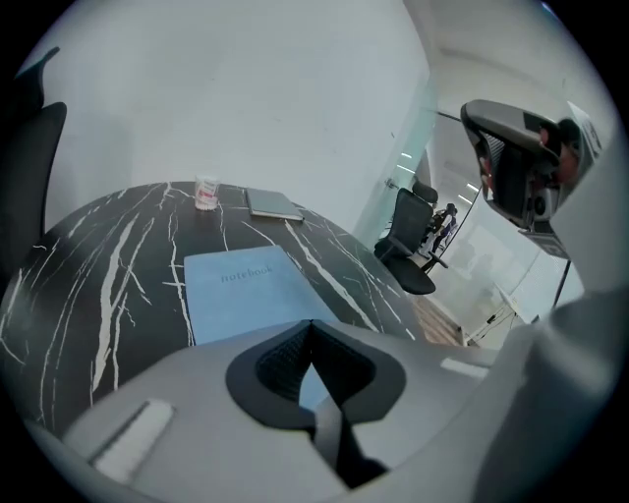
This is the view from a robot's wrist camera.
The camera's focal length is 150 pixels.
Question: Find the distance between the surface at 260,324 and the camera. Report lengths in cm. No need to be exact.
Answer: 15 centimeters

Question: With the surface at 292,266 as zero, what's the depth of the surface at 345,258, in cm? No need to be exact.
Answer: 8 centimeters

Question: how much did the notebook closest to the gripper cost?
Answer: i can't tell its price from a photo.

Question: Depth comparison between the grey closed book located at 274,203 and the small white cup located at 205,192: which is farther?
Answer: the grey closed book

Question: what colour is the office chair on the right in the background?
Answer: black

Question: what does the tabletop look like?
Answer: it's a dark surface with white marble-like veins running across it.

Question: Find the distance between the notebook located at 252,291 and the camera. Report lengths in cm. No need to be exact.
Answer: 18 centimeters

